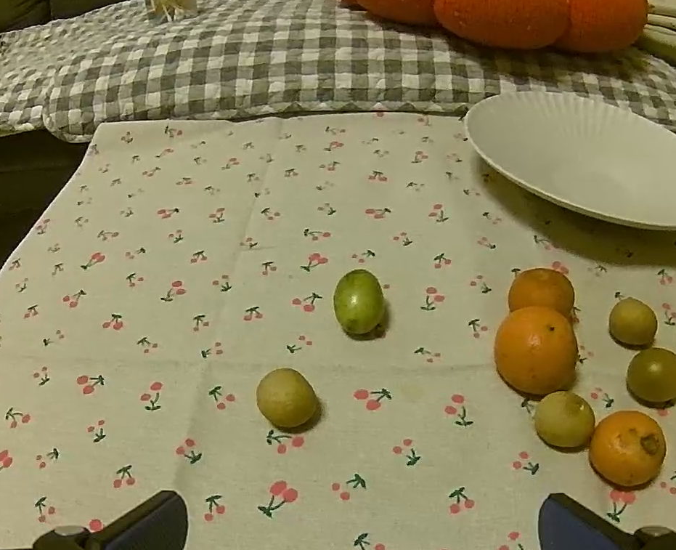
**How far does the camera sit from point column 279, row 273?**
327 mm.

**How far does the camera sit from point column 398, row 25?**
528 mm.

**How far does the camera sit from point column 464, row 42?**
507 mm.

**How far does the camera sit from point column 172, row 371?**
271 mm.

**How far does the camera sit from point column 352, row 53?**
493 mm.

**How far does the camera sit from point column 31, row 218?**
577 mm.

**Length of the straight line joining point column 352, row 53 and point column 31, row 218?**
approx 410 mm

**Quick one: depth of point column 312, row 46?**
I'd say 499 mm.

